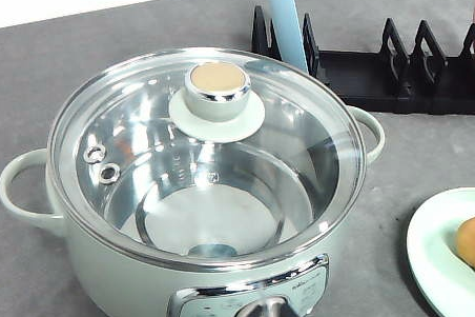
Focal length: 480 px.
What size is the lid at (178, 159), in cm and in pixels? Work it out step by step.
Real span: about 24.0 cm
Opposite edges: (49, 159), (364, 159)
Span in pixels = 364 - 49 = 315 px
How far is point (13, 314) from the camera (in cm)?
41.3
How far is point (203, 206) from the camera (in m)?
0.461
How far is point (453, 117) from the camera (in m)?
0.668
